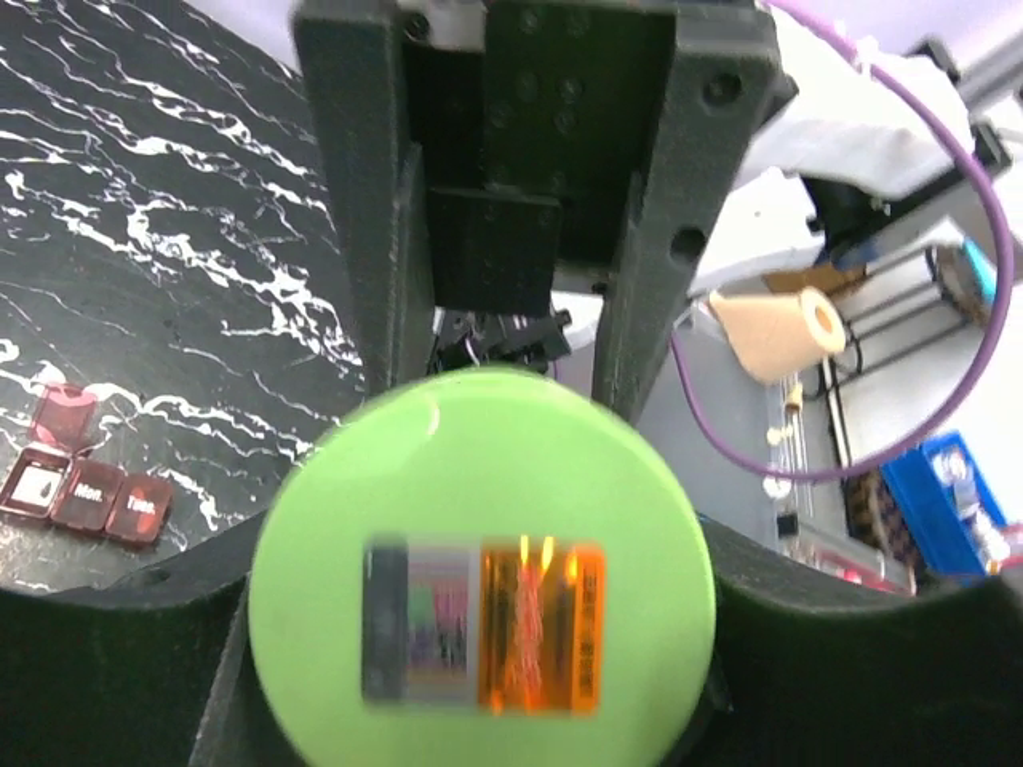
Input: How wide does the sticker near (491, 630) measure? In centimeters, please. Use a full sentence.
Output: A gripper closing on the sticker near (491, 630) needs an opening of about 2cm.
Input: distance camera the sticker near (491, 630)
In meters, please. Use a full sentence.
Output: The camera sees the sticker near (491, 630) at a depth of 0.06m.
